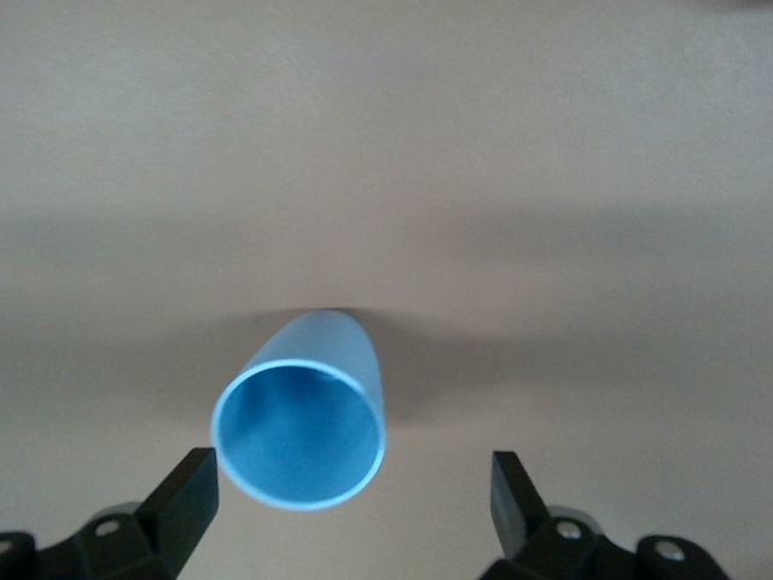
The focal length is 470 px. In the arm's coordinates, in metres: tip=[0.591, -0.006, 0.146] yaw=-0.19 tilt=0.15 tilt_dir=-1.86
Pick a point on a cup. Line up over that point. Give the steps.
Cup: pixel (298, 425)
Going straight down, the gripper lands at: (366, 391)
Error right in the picture ≈ -0.044 m
Error up in the picture ≈ -0.048 m
Picture right, in the arm's axes = (cos(yaw), sin(yaw)) = (cos(-0.19), sin(-0.19)) = (0.982, -0.189)
Picture up, in the arm's axes = (-sin(yaw), cos(yaw)) = (0.189, 0.982)
Move = error right · picture right + error up · picture up = -0.044 · (0.982, -0.189) + (-0.048) · (0.189, 0.982) = (-0.052, -0.039) m
Target = tip + move = (0.591, -0.006) + (-0.052, -0.039) = (0.539, -0.045) m
Distance to move = √((-0.052)² + (-0.039)²) = 0.065 m
Lined up to begin with (within 0.02 m)? 0.065 ≥ 0.02, so no
